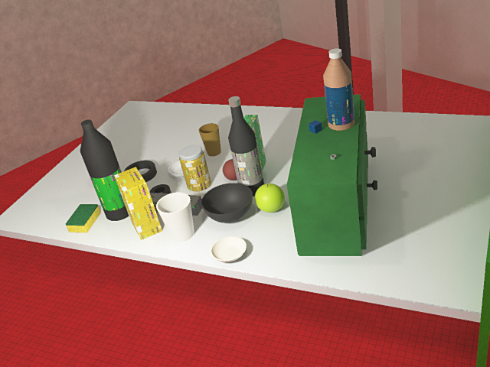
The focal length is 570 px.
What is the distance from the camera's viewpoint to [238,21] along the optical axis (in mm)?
4830

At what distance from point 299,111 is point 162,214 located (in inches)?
30.22

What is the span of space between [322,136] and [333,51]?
0.701ft

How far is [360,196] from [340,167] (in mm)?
83

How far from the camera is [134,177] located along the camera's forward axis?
5.031ft

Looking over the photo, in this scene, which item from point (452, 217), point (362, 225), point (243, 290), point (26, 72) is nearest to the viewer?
point (362, 225)

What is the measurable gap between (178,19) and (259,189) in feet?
10.58

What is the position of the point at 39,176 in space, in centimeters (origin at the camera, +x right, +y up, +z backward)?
(-141.3, 5.0, -390.2)

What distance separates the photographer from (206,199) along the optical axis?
5.270 ft

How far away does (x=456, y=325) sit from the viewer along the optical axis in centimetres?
231.0

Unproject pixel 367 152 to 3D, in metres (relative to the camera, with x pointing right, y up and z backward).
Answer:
(0.312, 0.079, -1.450)

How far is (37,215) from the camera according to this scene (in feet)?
5.83

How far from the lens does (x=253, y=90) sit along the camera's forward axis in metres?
4.43

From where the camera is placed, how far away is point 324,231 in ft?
4.45

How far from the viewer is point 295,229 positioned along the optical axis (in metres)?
1.37

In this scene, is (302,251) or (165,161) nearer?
(302,251)

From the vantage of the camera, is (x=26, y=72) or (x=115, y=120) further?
(x=26, y=72)
